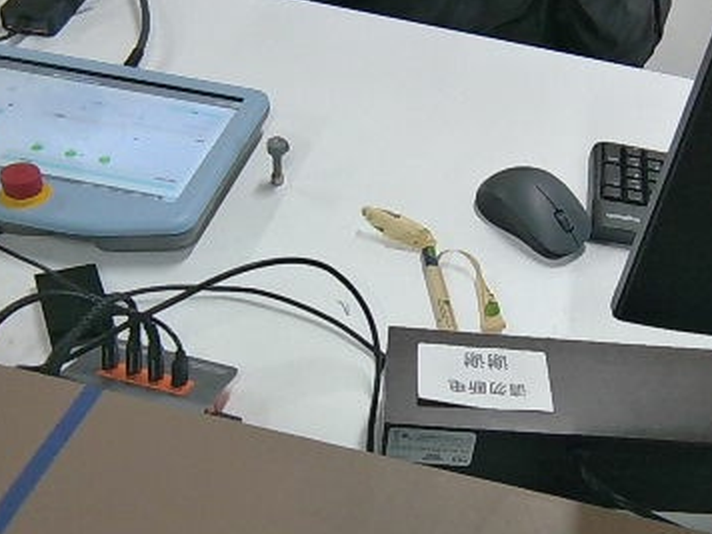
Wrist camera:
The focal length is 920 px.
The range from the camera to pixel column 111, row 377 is 57.9 cm.
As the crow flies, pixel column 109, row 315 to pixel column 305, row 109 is 40.2 cm.
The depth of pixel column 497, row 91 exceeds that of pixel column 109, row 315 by 39.6 cm.
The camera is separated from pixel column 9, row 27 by 96.6 cm.
